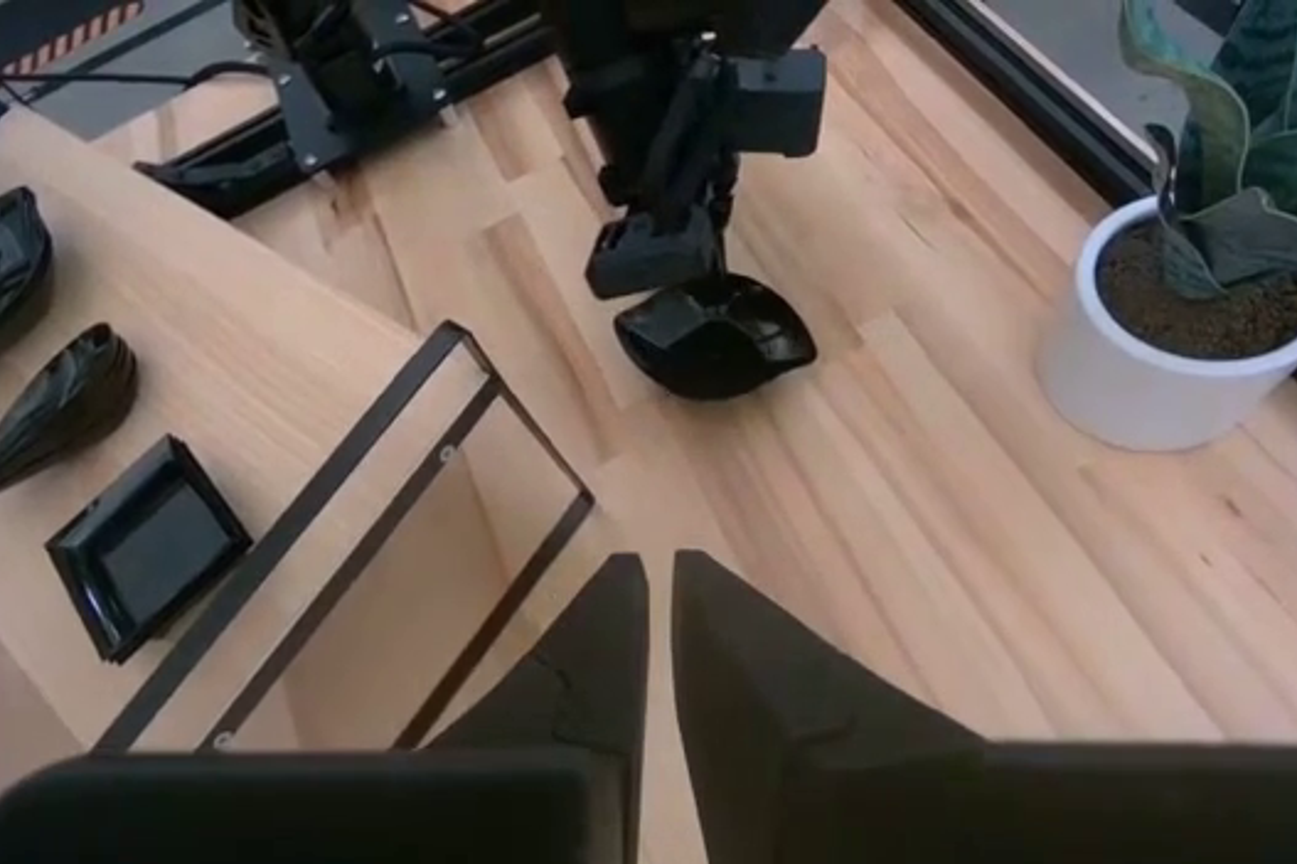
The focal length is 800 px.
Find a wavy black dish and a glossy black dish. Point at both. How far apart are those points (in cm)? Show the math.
Wavy black dish: at (67, 409), depth: about 32.6 cm
Glossy black dish: at (156, 540), depth: about 30.0 cm
Offset across the image: about 7.2 cm
Depth offset = 32.6 - 30.0 = 2.6 cm
Straight-line distance = sqrt(offset across the image^2 + depth offset^2) = sqrt(7.2^2 + 2.6^2) = 7.7 cm
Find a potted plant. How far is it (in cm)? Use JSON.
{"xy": [1207, 308], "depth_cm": 32.8}
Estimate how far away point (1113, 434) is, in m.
0.370
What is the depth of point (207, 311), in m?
0.362
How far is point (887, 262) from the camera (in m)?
0.457
